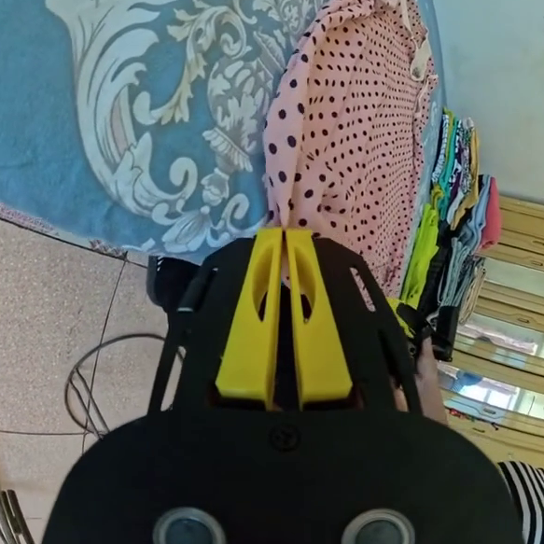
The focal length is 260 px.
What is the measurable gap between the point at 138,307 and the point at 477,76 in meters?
1.532

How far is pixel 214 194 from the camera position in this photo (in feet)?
0.513

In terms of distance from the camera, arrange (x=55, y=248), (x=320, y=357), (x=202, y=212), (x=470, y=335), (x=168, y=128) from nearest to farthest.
(x=320, y=357) → (x=168, y=128) → (x=202, y=212) → (x=55, y=248) → (x=470, y=335)

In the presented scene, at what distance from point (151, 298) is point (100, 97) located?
26.47 inches

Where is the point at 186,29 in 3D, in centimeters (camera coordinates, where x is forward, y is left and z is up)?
(9.9, 5.0, 13.1)

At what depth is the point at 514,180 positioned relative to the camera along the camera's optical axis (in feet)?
3.785

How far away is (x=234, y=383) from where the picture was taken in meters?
0.067

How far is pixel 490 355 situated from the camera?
1287 millimetres

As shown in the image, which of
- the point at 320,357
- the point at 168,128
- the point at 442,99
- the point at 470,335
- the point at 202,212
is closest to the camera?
the point at 320,357

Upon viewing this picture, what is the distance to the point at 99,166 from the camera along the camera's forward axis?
0.103m

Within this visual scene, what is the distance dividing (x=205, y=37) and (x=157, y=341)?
843mm

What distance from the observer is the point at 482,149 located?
3.534ft

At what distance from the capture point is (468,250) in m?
1.101

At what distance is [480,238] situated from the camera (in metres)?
1.091

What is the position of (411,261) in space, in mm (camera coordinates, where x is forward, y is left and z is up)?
(810, -474, 26)

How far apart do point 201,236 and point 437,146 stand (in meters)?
1.087

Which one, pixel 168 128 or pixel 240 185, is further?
pixel 240 185

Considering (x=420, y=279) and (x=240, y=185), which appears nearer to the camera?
(x=240, y=185)

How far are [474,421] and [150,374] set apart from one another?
1.874m

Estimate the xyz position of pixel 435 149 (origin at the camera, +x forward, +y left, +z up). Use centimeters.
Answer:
(81.7, -63.6, 46.1)

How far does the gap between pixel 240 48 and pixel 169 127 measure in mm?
79

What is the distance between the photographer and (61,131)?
82mm

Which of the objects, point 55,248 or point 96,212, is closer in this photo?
point 96,212
